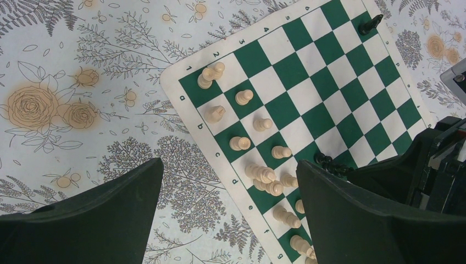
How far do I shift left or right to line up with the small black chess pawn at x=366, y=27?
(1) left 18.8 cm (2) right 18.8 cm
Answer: 2
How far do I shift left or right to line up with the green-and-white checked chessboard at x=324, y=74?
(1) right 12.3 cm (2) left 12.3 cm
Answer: 1
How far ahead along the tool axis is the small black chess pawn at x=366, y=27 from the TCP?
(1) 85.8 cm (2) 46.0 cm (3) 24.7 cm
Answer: 3
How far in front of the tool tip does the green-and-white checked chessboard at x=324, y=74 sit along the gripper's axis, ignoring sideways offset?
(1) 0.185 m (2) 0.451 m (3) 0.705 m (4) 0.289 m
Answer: 1
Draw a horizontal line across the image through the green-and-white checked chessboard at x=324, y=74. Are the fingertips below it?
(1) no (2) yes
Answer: 2
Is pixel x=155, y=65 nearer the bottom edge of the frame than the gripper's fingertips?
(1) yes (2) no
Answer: 2
